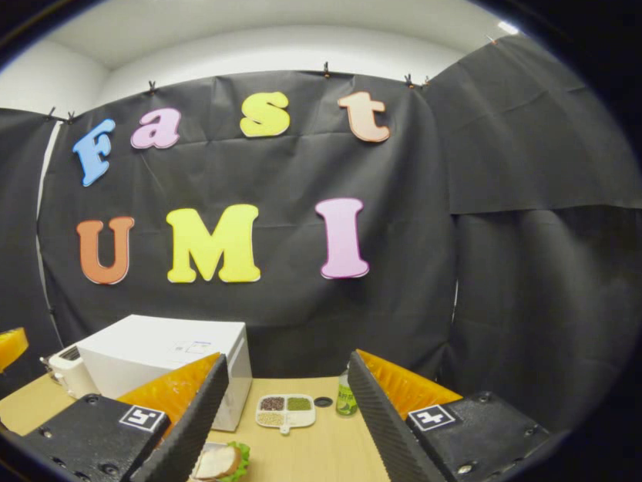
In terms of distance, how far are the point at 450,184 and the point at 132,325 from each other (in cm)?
126.8

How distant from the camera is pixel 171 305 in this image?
76.7cm

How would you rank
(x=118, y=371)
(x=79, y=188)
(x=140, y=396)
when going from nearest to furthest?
(x=140, y=396) < (x=118, y=371) < (x=79, y=188)

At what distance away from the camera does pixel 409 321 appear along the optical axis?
0.854m

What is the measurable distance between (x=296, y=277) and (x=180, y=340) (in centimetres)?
44.9

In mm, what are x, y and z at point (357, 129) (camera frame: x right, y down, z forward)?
(155, -484, 853)

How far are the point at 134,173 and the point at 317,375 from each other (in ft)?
3.907

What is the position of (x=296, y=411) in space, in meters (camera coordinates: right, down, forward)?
(-0.045, 0.525, 0.518)

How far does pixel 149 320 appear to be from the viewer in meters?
0.620

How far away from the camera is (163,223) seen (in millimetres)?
777

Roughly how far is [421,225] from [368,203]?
22.7 centimetres

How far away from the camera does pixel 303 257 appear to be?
2.754 feet

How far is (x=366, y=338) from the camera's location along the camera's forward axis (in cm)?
84.8

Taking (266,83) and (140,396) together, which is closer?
(140,396)

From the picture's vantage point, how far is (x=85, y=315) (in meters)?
0.683

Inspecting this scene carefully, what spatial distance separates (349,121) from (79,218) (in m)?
1.260

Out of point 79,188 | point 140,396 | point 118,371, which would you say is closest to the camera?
point 140,396

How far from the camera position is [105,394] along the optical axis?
33.7 cm

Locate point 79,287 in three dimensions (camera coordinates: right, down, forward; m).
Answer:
(-1.081, 0.213, 0.685)

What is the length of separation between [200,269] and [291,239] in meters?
0.352

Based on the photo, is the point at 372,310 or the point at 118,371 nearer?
the point at 118,371

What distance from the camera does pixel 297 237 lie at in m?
0.842

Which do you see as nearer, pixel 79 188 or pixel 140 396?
pixel 140 396
